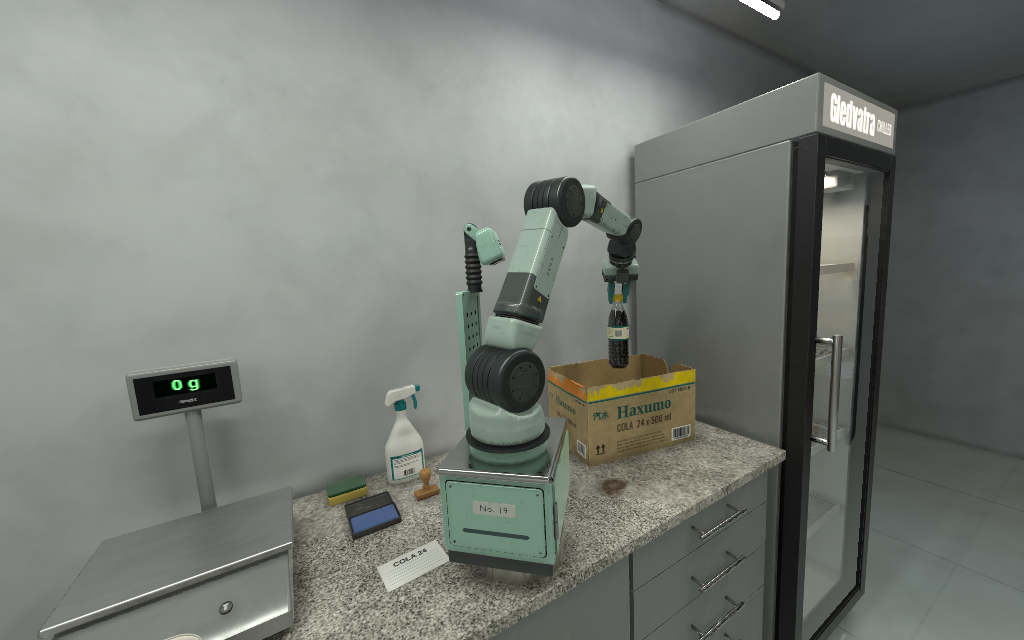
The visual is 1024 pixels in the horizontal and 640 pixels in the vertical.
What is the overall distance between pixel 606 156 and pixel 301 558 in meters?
1.569

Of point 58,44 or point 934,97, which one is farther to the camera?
point 934,97

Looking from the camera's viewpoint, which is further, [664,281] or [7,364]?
[664,281]

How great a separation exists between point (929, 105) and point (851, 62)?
4.260 feet

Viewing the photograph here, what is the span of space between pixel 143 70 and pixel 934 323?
179.11 inches

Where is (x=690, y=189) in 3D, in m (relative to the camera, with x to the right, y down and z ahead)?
(0.628, -0.459, 1.327)

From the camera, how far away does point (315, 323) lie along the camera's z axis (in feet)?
3.314

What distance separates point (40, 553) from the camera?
784 millimetres

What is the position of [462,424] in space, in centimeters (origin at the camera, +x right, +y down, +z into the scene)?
(-16.5, 34.9, 125.9)

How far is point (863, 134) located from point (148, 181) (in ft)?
6.294

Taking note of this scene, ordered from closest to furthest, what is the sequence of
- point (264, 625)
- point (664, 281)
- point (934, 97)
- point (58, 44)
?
1. point (264, 625)
2. point (58, 44)
3. point (664, 281)
4. point (934, 97)

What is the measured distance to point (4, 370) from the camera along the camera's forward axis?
739mm

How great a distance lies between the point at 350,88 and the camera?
1.007 metres

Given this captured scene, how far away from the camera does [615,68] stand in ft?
4.827

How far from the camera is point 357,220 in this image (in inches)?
41.03

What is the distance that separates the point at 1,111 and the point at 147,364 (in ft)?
1.742

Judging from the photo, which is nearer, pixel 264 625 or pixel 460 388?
pixel 264 625

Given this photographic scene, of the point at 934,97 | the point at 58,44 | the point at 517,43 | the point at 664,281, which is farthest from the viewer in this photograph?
the point at 934,97

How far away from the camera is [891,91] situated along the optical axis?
2.578 metres

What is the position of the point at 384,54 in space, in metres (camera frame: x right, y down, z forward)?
(-0.353, -0.734, 1.042)

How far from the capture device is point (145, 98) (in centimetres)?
80.8

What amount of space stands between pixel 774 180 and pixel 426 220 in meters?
1.032

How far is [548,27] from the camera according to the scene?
130.2cm
